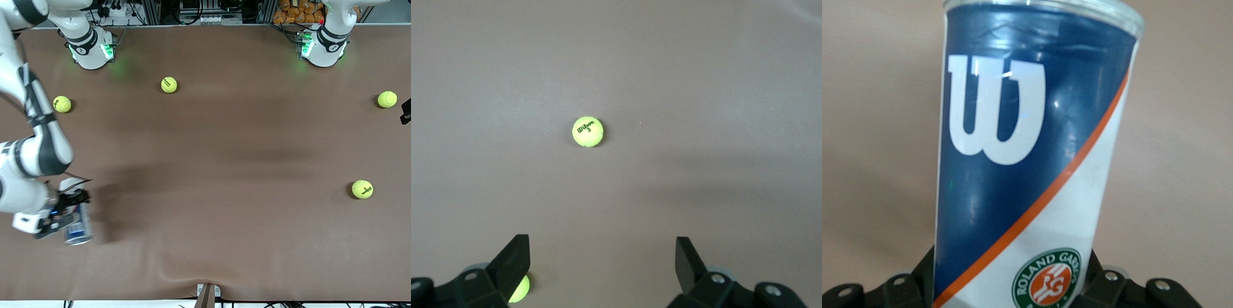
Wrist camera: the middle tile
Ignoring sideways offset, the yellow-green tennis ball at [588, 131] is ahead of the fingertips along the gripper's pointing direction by 37.7cm.
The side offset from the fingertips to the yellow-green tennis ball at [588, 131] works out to 5.6cm left.
